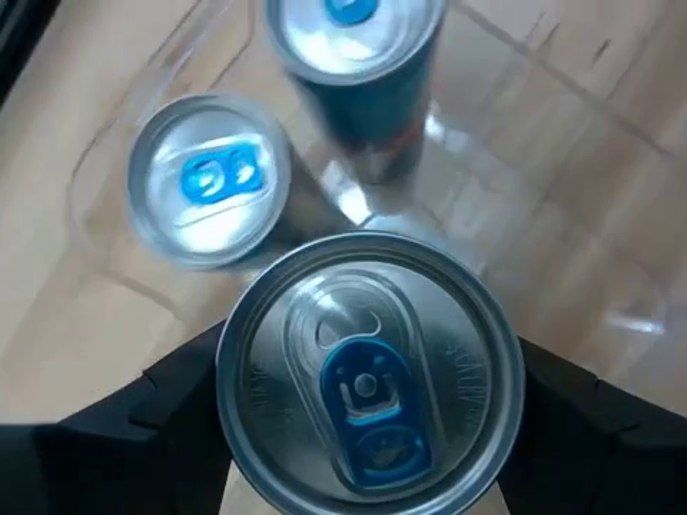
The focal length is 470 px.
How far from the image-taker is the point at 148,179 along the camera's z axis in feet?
0.450

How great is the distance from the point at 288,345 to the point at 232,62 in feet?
0.807

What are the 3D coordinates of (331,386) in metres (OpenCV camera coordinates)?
(-0.002, 0.023, 0.081)

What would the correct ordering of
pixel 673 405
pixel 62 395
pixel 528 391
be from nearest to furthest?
pixel 528 391 → pixel 673 405 → pixel 62 395

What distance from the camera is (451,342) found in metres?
0.084

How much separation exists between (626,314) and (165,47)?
30.8 cm

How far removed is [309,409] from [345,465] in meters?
0.011

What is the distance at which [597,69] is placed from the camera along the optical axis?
0.257 meters

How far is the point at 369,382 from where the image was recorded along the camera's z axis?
3.20 inches

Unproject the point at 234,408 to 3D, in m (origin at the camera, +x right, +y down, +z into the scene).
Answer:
(-0.019, 0.026, 0.080)

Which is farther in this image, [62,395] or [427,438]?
[62,395]

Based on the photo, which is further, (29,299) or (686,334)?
(29,299)

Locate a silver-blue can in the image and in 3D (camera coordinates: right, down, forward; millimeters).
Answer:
(368, 375), at (4, 21, 81)

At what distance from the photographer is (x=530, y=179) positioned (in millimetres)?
258

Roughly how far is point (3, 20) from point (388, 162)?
27.3cm

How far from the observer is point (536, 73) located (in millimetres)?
260

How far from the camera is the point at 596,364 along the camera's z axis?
0.824 feet

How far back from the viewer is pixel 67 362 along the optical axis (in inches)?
11.17
